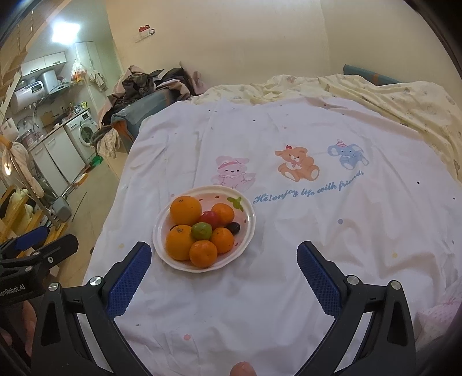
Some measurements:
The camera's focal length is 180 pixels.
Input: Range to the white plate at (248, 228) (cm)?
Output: 30.1 centimetres.
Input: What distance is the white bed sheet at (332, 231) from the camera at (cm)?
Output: 26.2 centimetres.
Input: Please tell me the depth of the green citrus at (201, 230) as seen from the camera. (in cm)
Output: 27.1 centimetres.
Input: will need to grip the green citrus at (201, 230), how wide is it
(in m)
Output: 0.033 metres.
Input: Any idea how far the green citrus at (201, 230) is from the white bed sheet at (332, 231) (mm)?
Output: 222 millimetres.
